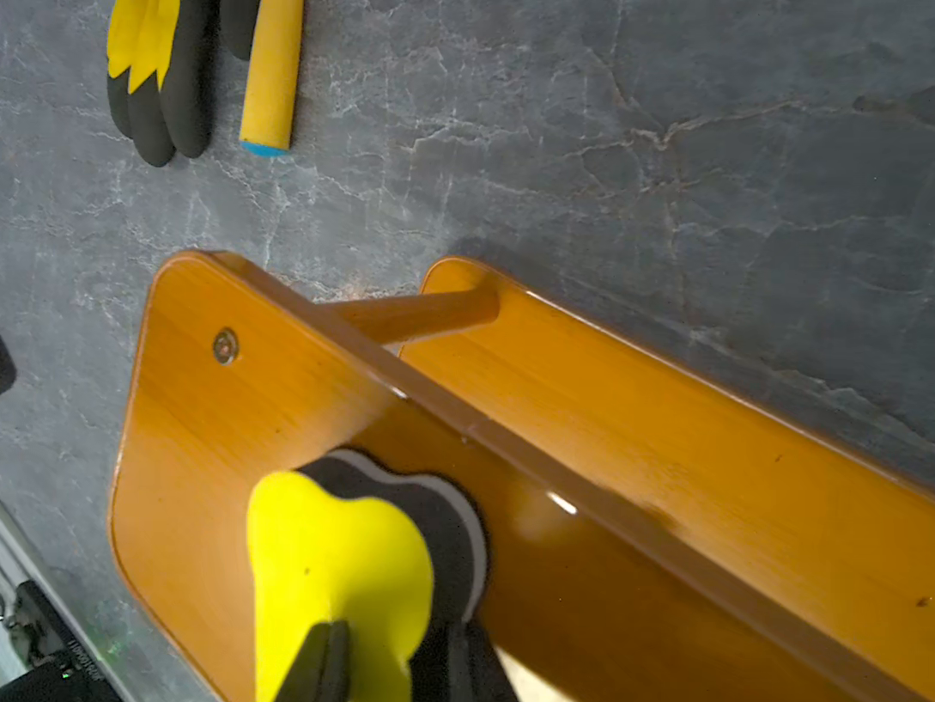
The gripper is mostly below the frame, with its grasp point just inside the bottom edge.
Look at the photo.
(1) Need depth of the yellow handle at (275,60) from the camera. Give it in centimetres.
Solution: 28.4 cm.
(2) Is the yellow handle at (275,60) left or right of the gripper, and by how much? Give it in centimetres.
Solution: Left 5.9 cm.
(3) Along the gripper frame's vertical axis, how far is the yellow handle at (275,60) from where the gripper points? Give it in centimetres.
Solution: Up 7.2 cm.
